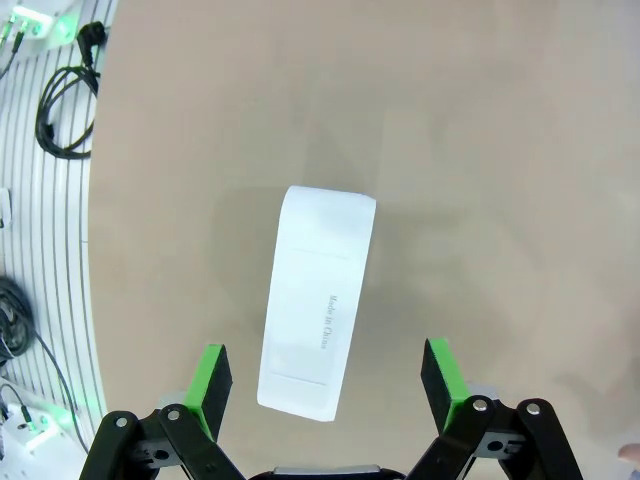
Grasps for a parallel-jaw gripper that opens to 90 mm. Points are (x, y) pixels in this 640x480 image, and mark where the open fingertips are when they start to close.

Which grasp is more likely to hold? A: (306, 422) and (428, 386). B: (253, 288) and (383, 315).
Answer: B

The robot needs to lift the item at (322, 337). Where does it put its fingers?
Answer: [[262, 291], [374, 312]]

